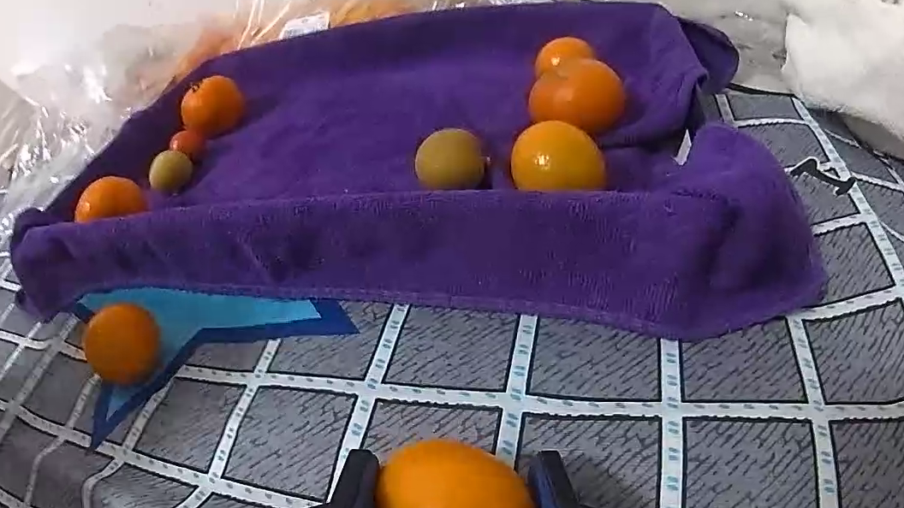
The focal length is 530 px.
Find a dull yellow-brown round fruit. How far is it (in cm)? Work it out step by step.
Position in the image: (450, 160)
Edge pixels: (415, 159), (485, 159)
Size in pixels = 485 − 415 = 70 px
Real size ≈ 2.7 cm
Depth = focal length × real size ÷ size in pixels = 530 × 2.7 ÷ 70 = 20.4 cm
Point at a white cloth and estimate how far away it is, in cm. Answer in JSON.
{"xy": [859, 56], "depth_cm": 16.3}
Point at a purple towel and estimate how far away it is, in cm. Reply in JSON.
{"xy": [307, 203], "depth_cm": 16.2}
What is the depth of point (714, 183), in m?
0.129
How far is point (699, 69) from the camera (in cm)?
18.6
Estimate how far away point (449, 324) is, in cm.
16.6
